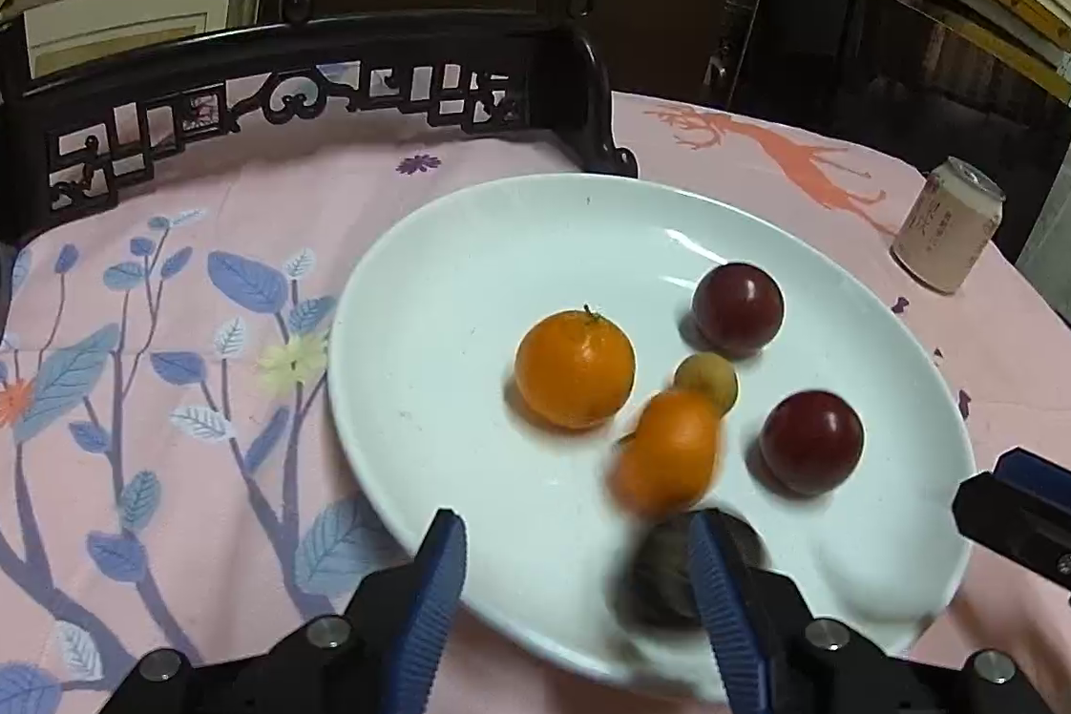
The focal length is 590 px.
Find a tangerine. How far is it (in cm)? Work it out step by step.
Location: (572, 358)
Opposite edges: (532, 411), (617, 326)
Apparent size = √((617 − 532)² + (411 − 326)²) = 120 px
True size ≈ 4.0 cm
Distance from the camera = focal length × true size / apparent size = 590 × 4.0 / 120 = 19.7 cm
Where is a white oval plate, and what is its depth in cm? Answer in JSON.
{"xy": [433, 315], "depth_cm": 22.4}
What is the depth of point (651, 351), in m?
0.250
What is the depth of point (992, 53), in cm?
90.3
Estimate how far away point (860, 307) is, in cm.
27.3
